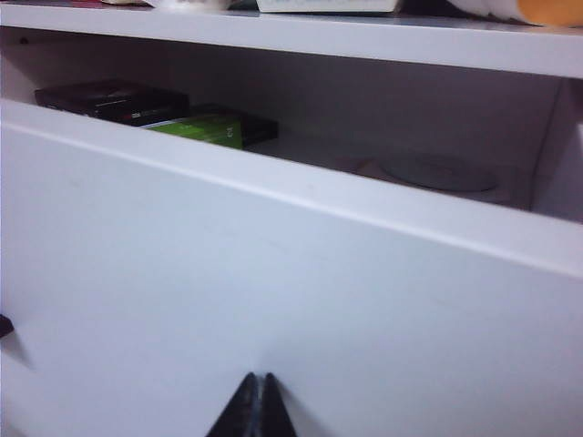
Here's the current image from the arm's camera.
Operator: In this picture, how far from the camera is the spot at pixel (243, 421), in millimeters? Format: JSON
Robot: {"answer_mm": 79}
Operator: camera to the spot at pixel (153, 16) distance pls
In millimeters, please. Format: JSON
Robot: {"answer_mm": 285}
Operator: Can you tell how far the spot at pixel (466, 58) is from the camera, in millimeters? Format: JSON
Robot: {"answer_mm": 208}
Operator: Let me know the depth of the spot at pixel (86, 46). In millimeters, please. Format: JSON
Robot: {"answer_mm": 511}
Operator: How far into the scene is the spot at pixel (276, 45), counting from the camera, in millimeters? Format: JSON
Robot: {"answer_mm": 251}
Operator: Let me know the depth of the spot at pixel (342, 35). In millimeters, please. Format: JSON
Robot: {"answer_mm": 230}
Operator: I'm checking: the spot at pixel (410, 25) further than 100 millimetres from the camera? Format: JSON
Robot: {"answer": true}
